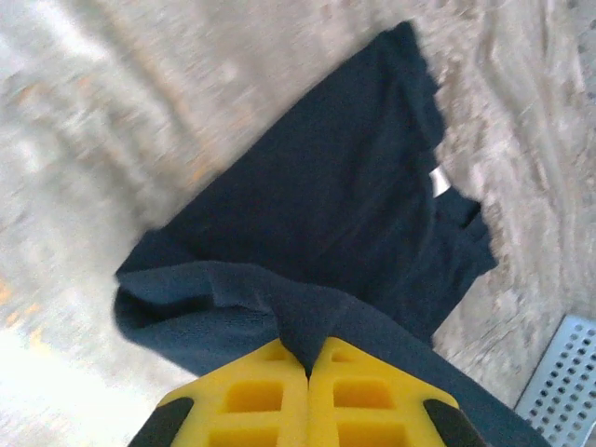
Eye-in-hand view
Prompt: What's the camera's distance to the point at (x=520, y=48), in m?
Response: 0.348 m from the camera.

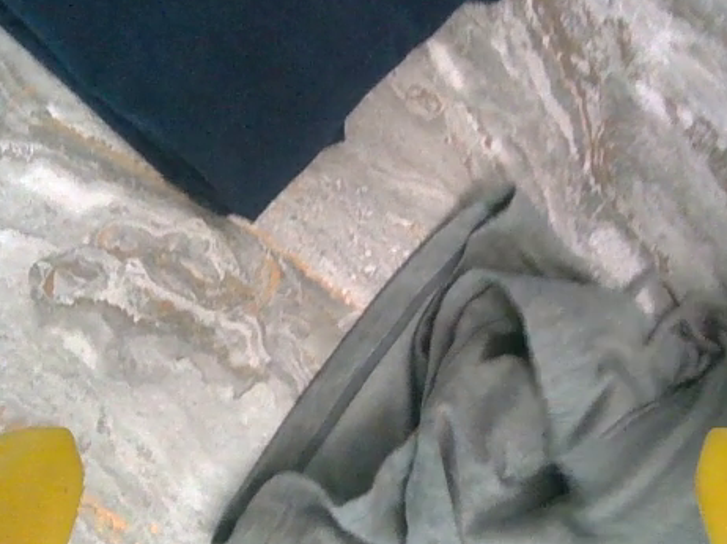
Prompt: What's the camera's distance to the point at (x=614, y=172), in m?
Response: 0.373 m from the camera.

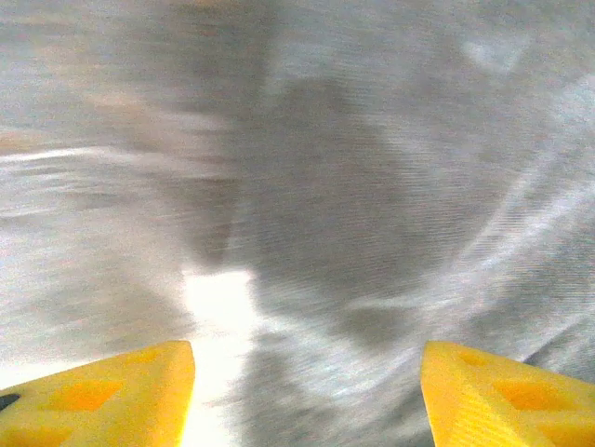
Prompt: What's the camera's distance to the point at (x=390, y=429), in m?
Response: 0.137 m from the camera.

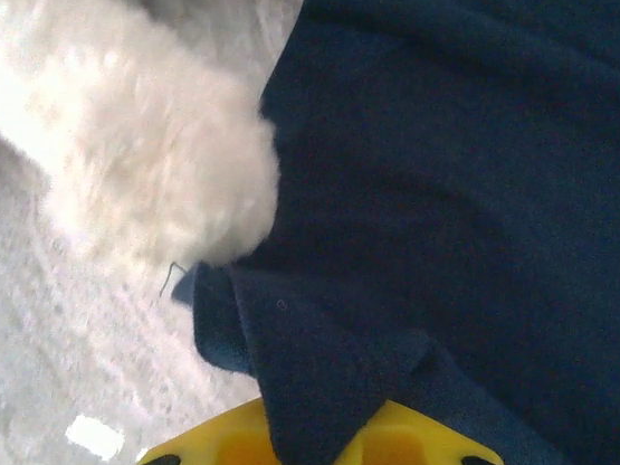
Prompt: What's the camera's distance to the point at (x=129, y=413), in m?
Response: 0.206 m from the camera.

